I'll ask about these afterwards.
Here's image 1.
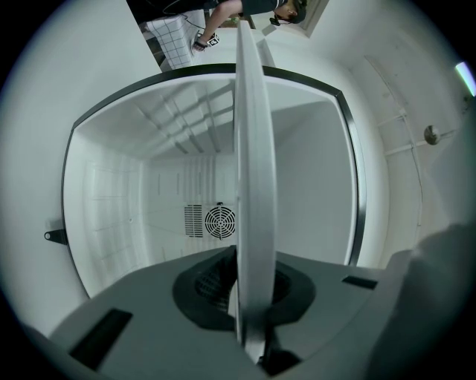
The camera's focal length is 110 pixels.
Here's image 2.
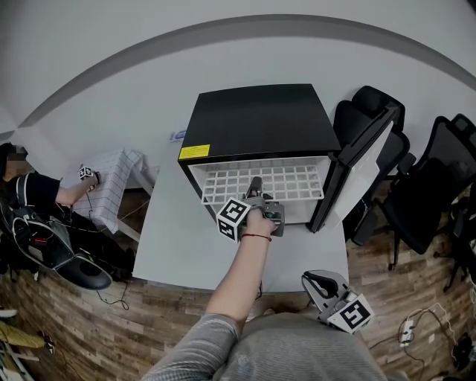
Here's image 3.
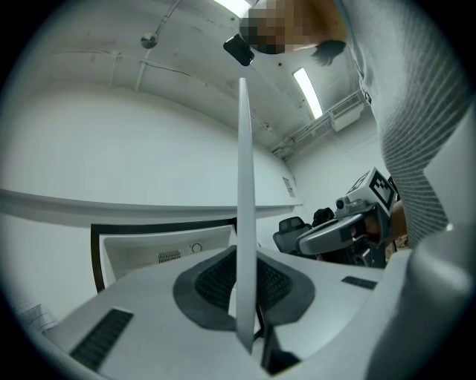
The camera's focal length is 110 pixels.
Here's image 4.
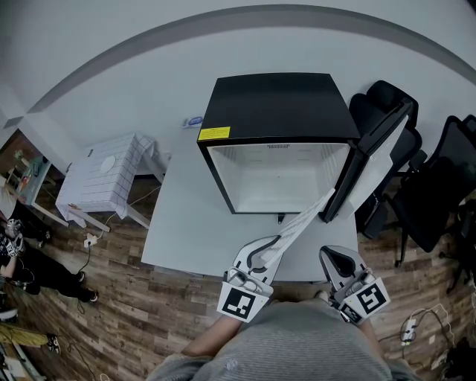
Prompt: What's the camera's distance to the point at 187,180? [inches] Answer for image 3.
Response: 40.8

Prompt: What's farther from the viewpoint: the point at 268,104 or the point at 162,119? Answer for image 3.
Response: point at 268,104

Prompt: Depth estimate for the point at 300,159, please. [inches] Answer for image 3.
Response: 113.9

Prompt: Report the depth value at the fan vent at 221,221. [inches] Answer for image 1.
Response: 10.7

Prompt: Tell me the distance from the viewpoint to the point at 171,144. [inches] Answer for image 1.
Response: 8.1

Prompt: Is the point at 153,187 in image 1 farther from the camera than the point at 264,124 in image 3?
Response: no

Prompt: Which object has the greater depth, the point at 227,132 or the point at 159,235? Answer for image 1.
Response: point at 159,235

